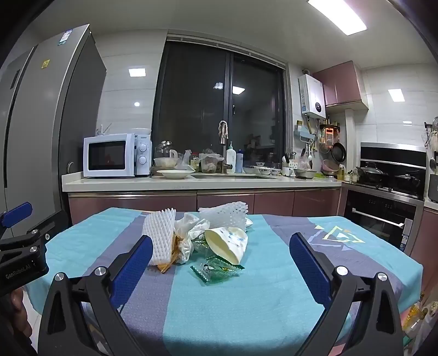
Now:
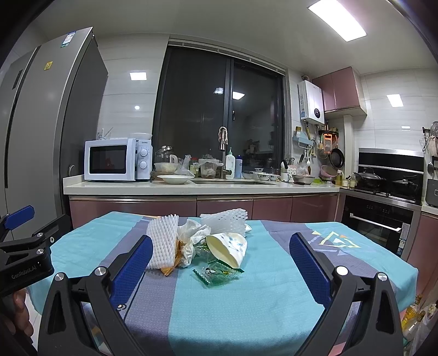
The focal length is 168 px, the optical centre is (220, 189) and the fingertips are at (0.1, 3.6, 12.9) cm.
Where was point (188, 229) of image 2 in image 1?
[185, 223]
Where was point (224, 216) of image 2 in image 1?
[224, 209]
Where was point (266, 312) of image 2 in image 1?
[268, 310]
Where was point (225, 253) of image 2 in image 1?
[225, 249]
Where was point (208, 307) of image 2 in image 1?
[206, 305]
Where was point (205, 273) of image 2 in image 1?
[203, 270]
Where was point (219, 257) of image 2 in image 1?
[218, 253]
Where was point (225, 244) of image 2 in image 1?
[225, 239]
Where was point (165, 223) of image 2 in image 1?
[162, 217]
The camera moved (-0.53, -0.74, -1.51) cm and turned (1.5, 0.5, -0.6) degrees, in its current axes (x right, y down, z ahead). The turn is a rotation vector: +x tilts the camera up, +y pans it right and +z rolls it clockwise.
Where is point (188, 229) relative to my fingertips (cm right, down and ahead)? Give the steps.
In image 1: (185, 223)
Lens distortion: small
With the camera's turn undone = (185, 223) rotated by (-1.5, -0.5, 0.6) degrees = (183, 227)
Shift in x = 183 - 188 = -5 px, too small to triangulate
Estimated depth ≈ 31.6 cm
Right of the camera ≈ -6.1 cm
Down from the camera ≈ 7.7 cm
From the fingertips = (right, down, depth) - fingertips = (-6.1, 7.7, 31.6) - (0.1, 3.6, 12.9) = (-6.2, 4.1, 18.7) cm
Between the fingers? no
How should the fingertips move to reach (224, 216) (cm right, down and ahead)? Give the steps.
In image 1: (224, 209)
Lens distortion: small
With the camera's turn undone = (224, 209) rotated by (-1.5, -0.5, 0.6) degrees = (222, 214)
Shift in x = 222 - 224 = -2 px, too small to triangulate
Estimated depth ≈ 36.5 cm
Right of the camera = (x - centre x) * depth / focal length = (224 - 220) * 36.5 / 168 = 0.9 cm
Down from the camera = (y - centre y) * depth / focal length = (216 - 189) * 36.5 / 168 = 5.9 cm
From the fingertips = (right, down, depth) - fingertips = (0.9, 5.9, 36.5) - (0.1, 3.6, 12.9) = (0.8, 2.3, 23.6) cm
Between the fingers? no
